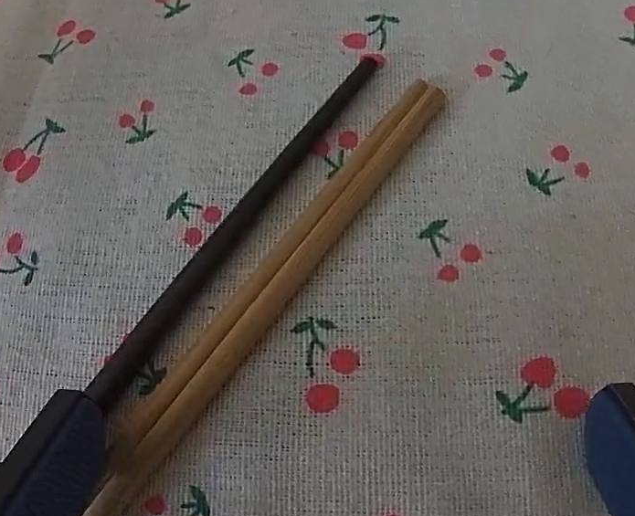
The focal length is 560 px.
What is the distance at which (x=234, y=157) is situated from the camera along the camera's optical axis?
0.147 metres

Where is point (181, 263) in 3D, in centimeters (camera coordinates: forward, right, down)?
(13.8, -2.8, 0.1)

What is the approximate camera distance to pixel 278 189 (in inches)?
5.61

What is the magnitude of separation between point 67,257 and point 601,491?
11.6 centimetres

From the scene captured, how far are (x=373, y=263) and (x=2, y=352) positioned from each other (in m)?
0.081

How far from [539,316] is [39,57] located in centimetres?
14.0

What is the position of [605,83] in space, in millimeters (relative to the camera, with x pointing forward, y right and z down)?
(145, 67, -40)

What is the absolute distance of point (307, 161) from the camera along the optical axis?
0.145 meters

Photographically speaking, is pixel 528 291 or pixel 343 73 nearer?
pixel 528 291

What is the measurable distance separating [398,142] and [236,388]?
6.2cm

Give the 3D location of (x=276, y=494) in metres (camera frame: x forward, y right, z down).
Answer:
(0.118, -0.008, 0.043)

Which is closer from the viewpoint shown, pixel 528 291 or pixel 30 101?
pixel 528 291

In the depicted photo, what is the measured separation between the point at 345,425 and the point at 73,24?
12.7 centimetres

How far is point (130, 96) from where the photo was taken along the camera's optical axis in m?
0.157

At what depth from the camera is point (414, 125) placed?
14.4 cm

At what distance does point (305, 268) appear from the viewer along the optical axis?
0.134m

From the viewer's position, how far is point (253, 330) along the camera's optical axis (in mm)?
129

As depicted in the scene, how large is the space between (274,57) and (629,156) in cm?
8.6

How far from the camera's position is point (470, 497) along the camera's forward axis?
11.4cm

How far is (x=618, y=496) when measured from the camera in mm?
95

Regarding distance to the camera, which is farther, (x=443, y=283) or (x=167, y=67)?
(x=167, y=67)
